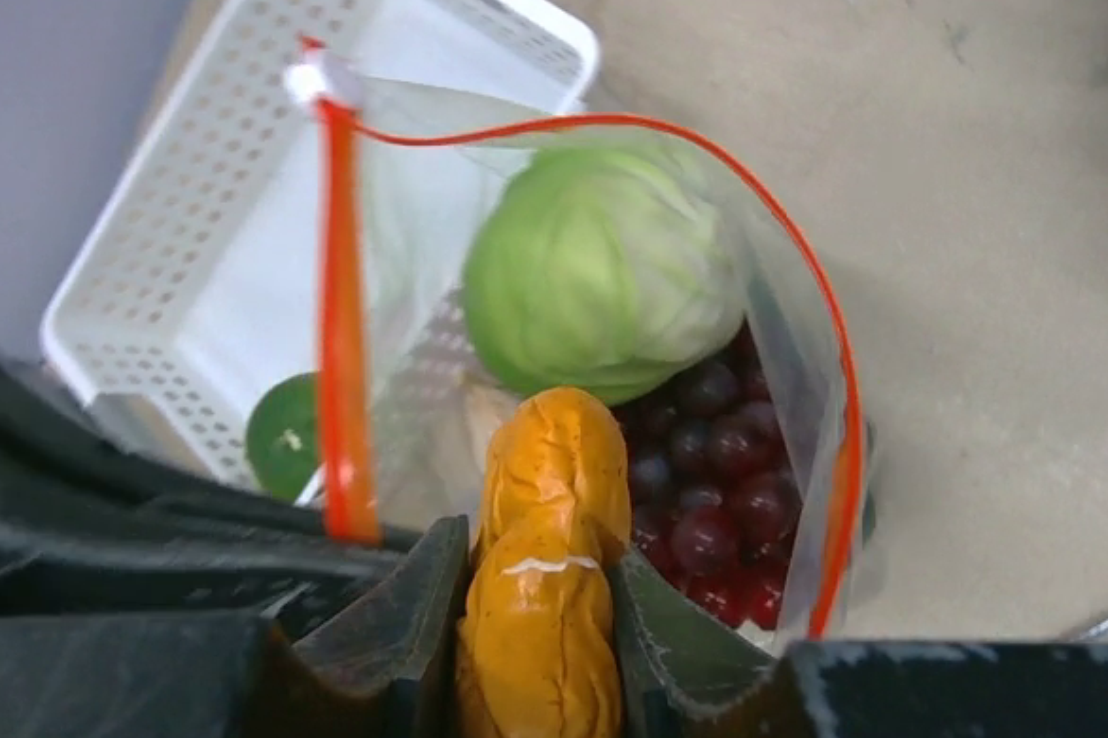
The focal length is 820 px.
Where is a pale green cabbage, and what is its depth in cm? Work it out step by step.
Location: (600, 271)
Edges: (464, 275), (736, 275)
Size in the image = 736 − 464 = 272 px
True size ≈ 8.6 cm
Depth = focal length × true size ÷ size in the image = 820 × 8.6 ÷ 272 = 25.9 cm
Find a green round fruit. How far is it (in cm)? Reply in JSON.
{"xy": [284, 430], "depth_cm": 40.8}
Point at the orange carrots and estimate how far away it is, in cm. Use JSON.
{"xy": [545, 572], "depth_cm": 9.5}
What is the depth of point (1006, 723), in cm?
3.2
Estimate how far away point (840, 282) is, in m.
0.365
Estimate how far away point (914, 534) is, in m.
0.340
